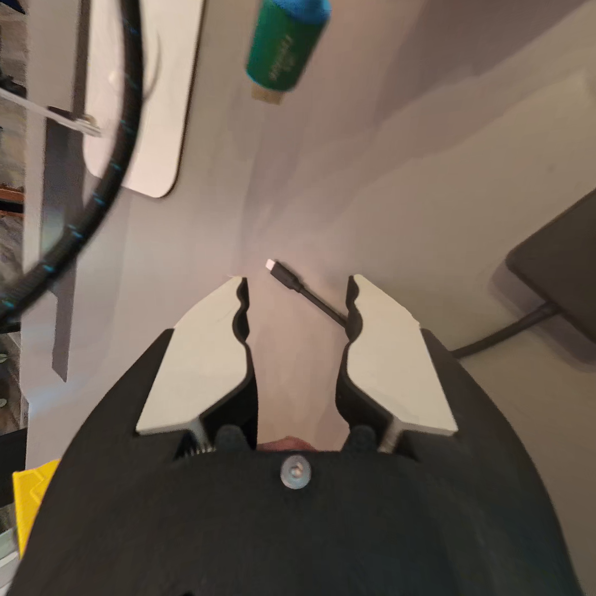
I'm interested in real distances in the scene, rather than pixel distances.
Prompt: how far away is the point at column 526, row 385 from the point at column 242, row 81
Tell me briefly.
Response: Roughly 27.1cm.

Prompt: What is the Euclidean distance between the point at column 387, row 280 and the point at column 177, row 30? Tell me briefly.
Response: roughly 27.2cm

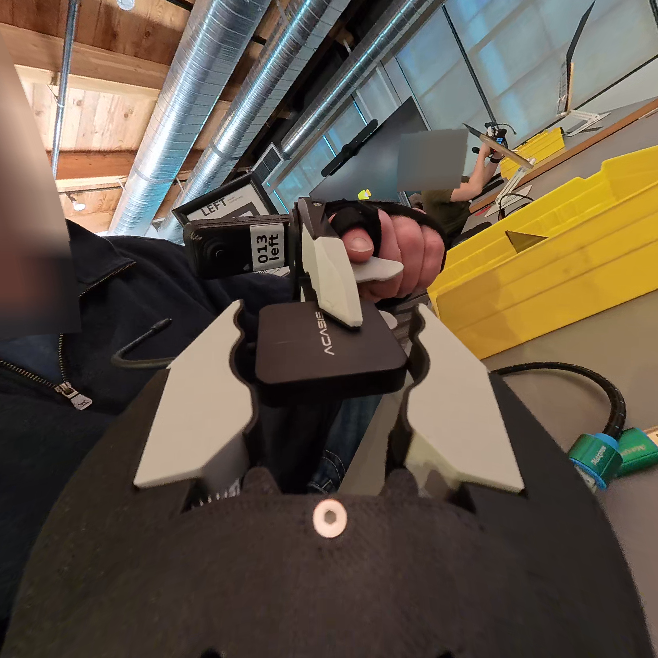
Prompt: how far away is the point at column 497, row 228 from the point at column 651, row 60
Tell me briefly.
Response: Roughly 501.3cm.

Prompt: What is the Euclidean distance between the point at column 82, row 348 and the point at column 161, row 338? Tell me briefly.
Response: roughly 7.0cm

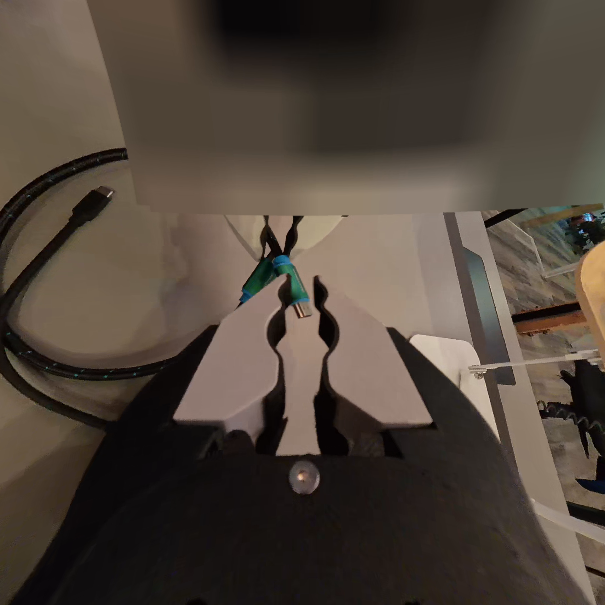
Prompt: how far away is the point at column 318, row 550 from the point at column 251, row 336
Tell me briefly.
Response: Roughly 6.0cm.

Prompt: What is the Euclidean distance between the point at column 38, row 272 and the point at column 222, row 429? Tell me briefly.
Response: roughly 17.0cm

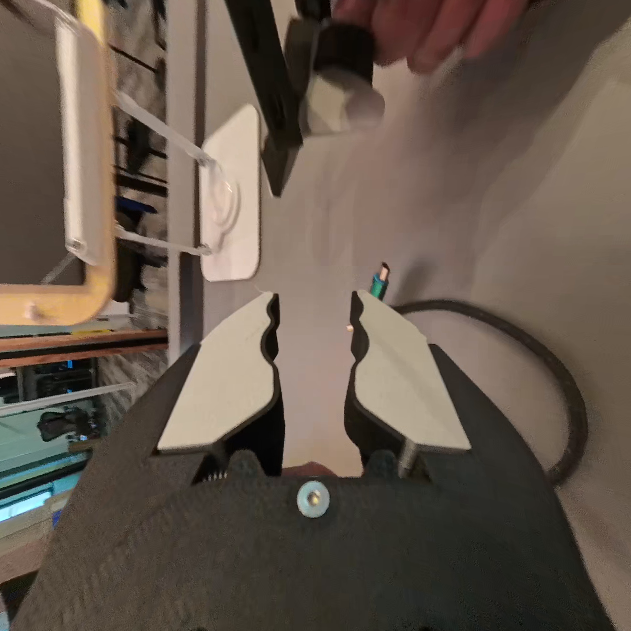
Prompt: how far away is the point at column 417, row 347 from the point at column 121, row 413
Tell me briefly.
Response: Roughly 552.8cm.

Prompt: What is the Euclidean distance between the point at column 47, row 206 and the point at column 81, row 316? Tell me briefly.
Response: roughly 10.7cm

